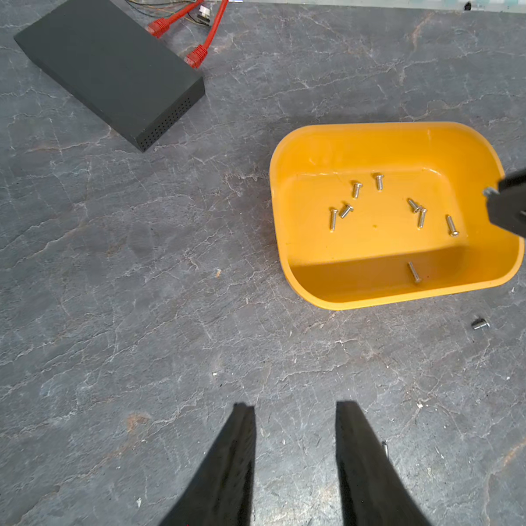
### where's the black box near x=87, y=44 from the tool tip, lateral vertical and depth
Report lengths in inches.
The displacement from the fingertips to the black box near x=87, y=44 in the end-effector frame is 8.3 inches to the left, 5.2 inches up and 11.8 inches forward.

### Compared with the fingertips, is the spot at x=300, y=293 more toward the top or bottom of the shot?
The spot at x=300, y=293 is closer to the top edge than the fingertips.

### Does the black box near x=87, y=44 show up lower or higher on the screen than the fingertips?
The black box near x=87, y=44 is higher in the photo.

